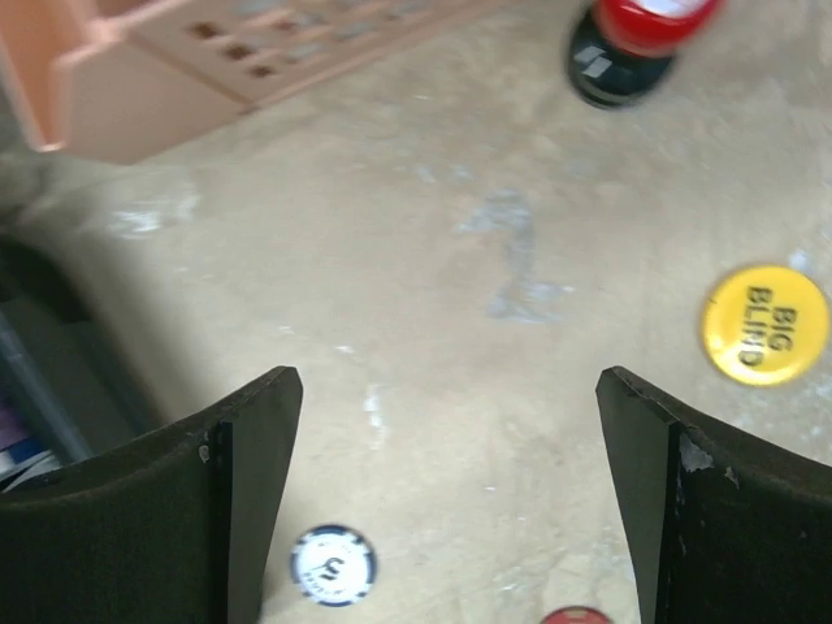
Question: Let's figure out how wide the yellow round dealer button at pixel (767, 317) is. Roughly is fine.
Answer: Approximately 0.05m

